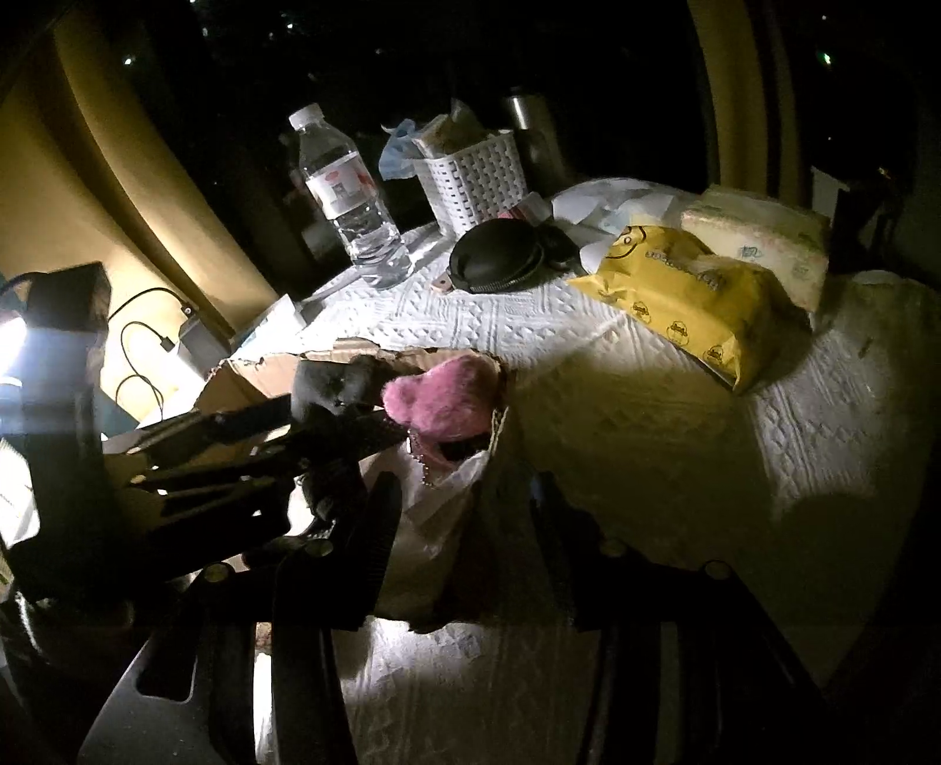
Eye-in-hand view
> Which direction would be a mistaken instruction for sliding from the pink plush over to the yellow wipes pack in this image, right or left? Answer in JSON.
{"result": "left"}
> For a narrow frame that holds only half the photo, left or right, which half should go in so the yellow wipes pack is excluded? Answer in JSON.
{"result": "left"}
